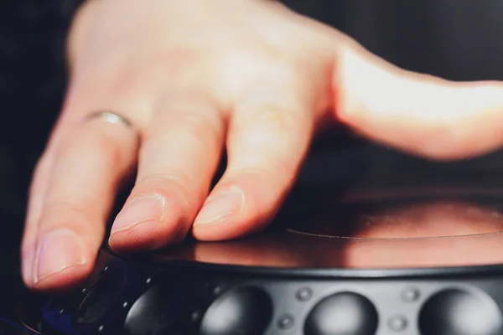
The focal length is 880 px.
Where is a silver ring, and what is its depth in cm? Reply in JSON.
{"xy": [111, 118], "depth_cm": 33.1}
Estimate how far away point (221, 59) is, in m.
0.35
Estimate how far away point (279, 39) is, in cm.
36.6
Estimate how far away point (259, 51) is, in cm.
35.3
